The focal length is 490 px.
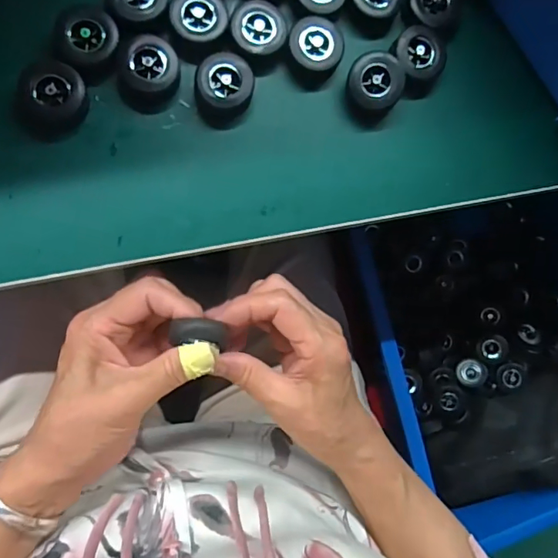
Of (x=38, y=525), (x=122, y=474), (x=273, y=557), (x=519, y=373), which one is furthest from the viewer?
(x=519, y=373)

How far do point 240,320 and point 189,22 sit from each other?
191 millimetres

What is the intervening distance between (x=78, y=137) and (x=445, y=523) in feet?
1.237

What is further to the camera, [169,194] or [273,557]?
[169,194]

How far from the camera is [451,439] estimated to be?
58.5 cm

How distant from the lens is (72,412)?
0.909 ft

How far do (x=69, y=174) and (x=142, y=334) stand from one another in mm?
115

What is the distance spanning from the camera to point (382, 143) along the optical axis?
339mm

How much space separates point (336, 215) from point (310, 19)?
0.129m

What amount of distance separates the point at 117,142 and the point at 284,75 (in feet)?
0.393

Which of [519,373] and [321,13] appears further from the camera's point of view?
[519,373]

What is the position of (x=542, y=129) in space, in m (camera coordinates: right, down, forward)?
(0.196, -0.111, 0.362)

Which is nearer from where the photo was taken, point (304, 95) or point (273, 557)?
point (273, 557)

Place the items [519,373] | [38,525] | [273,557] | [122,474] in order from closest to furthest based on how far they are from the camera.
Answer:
[273,557] < [38,525] < [122,474] < [519,373]

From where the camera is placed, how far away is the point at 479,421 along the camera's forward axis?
58.6 centimetres

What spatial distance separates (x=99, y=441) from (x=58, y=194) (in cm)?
15.1

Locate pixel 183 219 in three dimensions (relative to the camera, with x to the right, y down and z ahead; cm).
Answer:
(-6.1, -3.9, 31.4)

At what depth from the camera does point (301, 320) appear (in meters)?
0.311

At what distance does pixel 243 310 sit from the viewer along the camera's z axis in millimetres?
313

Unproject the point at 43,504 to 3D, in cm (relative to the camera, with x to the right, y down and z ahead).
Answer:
(-14.4, 13.8, 29.9)

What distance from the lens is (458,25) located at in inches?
13.43

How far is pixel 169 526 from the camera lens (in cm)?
31.0

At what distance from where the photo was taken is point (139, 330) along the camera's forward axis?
338mm
